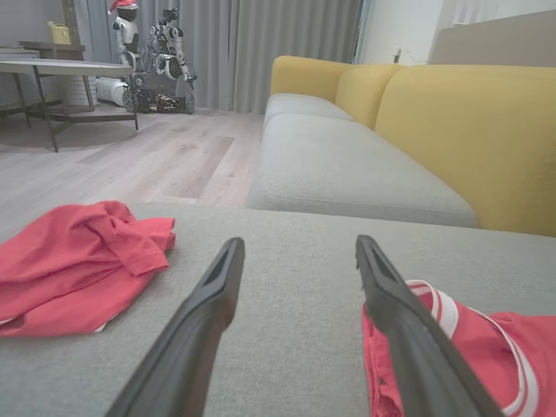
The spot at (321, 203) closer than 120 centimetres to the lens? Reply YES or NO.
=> YES
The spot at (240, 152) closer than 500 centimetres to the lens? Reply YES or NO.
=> YES
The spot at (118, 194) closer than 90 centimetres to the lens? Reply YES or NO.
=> NO
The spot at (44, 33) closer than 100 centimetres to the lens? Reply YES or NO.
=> NO
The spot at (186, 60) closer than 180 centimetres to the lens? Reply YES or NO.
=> NO
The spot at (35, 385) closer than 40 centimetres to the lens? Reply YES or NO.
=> YES
